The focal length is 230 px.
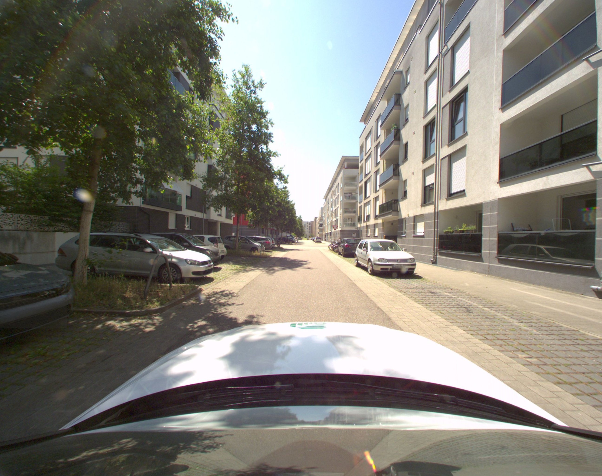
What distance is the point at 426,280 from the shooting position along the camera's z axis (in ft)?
25.4

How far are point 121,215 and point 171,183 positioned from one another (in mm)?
9390

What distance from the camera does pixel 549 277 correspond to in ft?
22.4

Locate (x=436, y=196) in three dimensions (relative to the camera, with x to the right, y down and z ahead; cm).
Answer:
(739, -226, 1272)

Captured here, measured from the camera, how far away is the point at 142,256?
679 cm

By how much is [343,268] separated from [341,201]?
3908 cm

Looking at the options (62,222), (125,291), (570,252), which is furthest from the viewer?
(62,222)

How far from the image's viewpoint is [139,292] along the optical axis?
5.34 m

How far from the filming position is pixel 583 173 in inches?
238

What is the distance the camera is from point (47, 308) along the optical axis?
3.14 m

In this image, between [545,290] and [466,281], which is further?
[466,281]

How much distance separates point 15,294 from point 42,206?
9486 mm

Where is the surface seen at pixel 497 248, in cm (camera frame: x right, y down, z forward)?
(740, 46, 867)

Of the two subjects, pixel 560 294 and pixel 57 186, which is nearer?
pixel 560 294

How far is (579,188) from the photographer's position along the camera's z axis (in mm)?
7374

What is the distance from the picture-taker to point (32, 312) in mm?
2957

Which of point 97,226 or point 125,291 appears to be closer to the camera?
point 125,291

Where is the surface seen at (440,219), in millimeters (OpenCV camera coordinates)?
(7550, -922, 12554)

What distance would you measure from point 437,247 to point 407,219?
4.34m

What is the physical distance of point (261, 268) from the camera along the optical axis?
10922 mm

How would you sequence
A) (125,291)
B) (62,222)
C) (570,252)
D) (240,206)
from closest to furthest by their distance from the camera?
(125,291) → (570,252) → (62,222) → (240,206)

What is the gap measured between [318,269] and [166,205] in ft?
42.1

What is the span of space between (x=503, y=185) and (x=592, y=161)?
264cm
